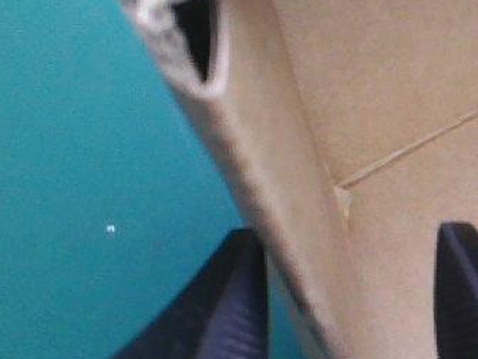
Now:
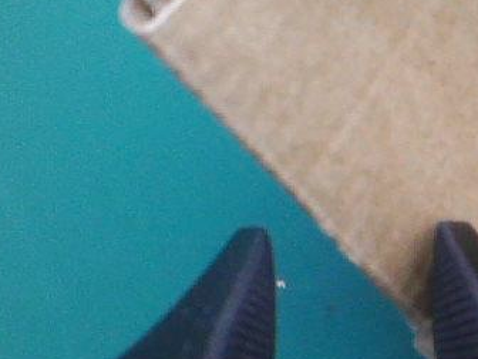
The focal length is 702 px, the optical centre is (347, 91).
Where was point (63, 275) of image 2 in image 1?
out of view
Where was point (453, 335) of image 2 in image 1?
on the gripper
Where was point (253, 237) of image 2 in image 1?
on the gripper
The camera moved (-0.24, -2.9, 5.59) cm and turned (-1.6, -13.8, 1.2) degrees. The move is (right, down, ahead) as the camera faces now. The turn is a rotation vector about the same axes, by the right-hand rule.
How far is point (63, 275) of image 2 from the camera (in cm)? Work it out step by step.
Same point in image 1: out of view, so can't triangulate
Depth ≈ 31.7 cm
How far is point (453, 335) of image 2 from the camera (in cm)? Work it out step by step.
Same point in image 1: it moves with the camera, so can't triangulate
Depth ≈ 10.1 cm
